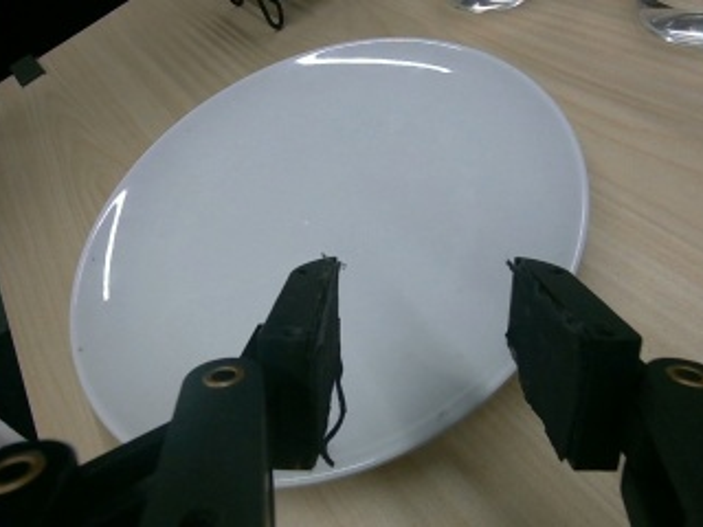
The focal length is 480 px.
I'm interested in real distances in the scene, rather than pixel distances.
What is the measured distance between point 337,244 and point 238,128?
0.305ft

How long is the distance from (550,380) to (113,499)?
0.216ft

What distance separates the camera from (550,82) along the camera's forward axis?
0.698 feet

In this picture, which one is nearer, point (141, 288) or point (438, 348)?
point (438, 348)

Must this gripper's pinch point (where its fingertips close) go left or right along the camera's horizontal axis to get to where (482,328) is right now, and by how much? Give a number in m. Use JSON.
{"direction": "right", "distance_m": 0.024}

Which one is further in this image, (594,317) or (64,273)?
(64,273)

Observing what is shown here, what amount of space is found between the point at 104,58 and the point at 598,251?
37.6 centimetres

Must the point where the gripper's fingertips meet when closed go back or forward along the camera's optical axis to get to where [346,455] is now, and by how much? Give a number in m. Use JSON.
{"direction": "forward", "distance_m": 0.018}

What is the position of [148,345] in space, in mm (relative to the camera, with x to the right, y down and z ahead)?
(-76, 31, 184)

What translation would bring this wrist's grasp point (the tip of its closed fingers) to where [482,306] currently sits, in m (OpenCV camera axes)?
(0.026, 0.006, 0.042)

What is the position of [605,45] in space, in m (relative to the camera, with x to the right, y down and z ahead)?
(0.119, -0.103, 0.215)

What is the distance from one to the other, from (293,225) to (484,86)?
0.100m

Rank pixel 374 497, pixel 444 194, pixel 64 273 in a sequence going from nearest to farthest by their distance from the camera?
pixel 374 497 → pixel 444 194 → pixel 64 273

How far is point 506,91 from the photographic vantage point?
0.189 metres

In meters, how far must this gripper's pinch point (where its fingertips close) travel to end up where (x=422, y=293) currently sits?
0.058

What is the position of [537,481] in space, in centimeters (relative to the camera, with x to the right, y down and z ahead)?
(5.2, 6.2, 13.1)

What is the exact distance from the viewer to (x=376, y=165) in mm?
210

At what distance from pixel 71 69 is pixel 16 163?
0.100m

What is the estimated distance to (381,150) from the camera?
0.214 meters

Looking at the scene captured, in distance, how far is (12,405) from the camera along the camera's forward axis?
11.01 inches

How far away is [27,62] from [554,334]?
0.477 meters

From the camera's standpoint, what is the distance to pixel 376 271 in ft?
0.594

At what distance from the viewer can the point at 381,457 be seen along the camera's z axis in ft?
0.404

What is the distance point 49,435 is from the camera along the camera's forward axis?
0.634 feet

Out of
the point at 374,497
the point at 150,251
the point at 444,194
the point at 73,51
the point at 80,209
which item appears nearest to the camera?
the point at 374,497

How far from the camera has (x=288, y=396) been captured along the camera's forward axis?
74 mm
